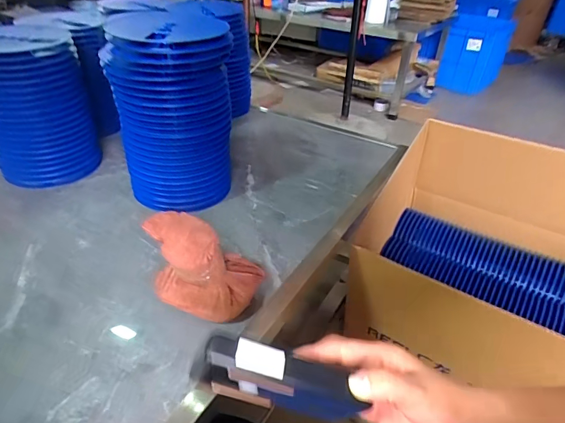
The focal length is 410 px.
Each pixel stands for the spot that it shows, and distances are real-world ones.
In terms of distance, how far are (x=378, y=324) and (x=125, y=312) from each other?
1.784ft

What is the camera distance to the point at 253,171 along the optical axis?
0.81 meters

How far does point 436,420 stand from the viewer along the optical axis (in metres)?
0.30

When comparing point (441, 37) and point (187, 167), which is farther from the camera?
point (441, 37)

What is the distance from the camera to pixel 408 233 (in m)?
1.06

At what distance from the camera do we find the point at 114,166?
2.638 ft

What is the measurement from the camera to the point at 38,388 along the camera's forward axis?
0.41 meters

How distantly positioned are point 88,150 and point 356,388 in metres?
0.67

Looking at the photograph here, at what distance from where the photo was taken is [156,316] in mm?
487

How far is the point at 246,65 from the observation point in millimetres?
990

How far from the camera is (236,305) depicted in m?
0.47

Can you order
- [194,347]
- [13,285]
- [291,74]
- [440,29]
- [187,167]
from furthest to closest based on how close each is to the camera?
1. [291,74]
2. [440,29]
3. [187,167]
4. [13,285]
5. [194,347]

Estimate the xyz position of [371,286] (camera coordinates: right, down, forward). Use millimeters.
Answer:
(172, 146, 795)

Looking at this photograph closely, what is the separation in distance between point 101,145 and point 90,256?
1.155ft

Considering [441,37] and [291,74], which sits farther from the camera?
[291,74]

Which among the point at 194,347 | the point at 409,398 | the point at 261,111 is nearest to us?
the point at 409,398

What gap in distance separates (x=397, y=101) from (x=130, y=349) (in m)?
2.32

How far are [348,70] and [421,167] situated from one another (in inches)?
56.54

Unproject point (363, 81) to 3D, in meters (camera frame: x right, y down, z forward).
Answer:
(0.448, -0.719, 2.298)

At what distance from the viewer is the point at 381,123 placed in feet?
7.67

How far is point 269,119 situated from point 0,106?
23.09 inches

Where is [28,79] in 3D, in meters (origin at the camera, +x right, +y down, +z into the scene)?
(-0.407, -0.211, 0.638)

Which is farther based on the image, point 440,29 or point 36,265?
point 440,29
